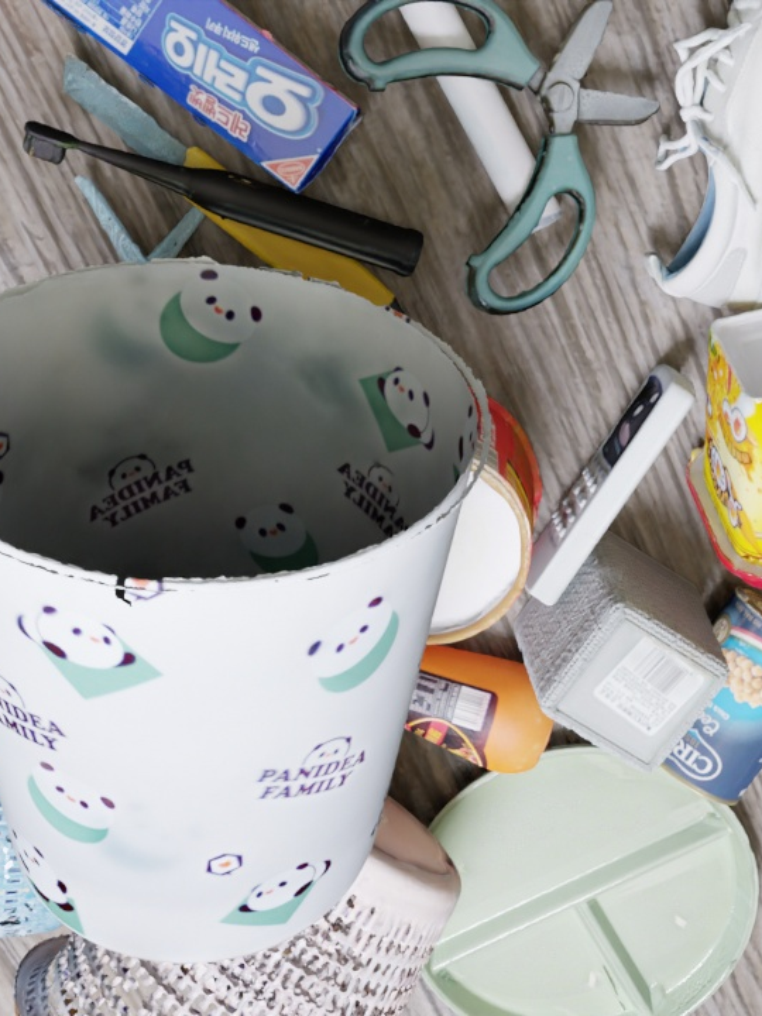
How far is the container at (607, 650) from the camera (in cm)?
74.1
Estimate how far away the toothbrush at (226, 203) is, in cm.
68.3
